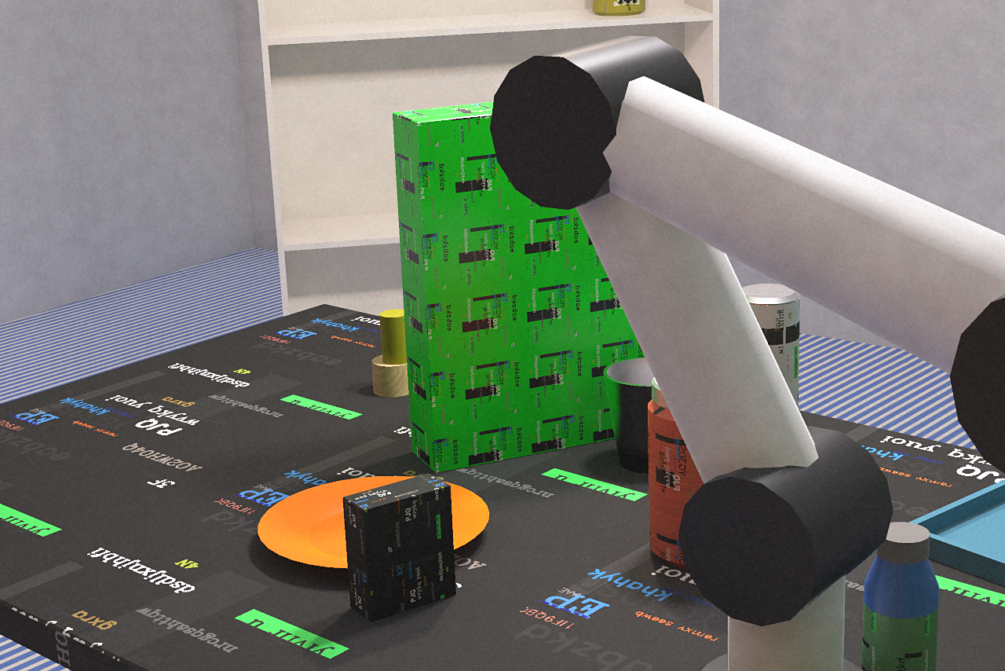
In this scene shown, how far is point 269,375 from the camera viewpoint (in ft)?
5.353

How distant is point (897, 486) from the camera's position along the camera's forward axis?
1299 millimetres

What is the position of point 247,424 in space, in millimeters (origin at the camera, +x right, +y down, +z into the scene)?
(-231, 81, 1497)

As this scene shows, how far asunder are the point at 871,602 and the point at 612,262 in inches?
10.03

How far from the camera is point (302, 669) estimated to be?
1050mm

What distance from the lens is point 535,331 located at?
4.485 ft

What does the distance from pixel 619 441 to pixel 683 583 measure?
222mm

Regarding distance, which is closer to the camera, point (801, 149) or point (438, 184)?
point (801, 149)

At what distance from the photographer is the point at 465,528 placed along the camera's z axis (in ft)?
4.015

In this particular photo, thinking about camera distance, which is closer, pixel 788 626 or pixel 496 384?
pixel 788 626

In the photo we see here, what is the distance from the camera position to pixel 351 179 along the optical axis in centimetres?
274.4

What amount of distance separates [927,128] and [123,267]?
238.4 centimetres

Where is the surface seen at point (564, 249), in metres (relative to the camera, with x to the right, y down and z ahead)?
(0.051, -0.071, 1.359)

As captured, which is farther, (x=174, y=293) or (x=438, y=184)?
(x=174, y=293)

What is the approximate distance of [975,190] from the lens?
3.844 m

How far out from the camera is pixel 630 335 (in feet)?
4.607

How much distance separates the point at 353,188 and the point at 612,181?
1915 millimetres
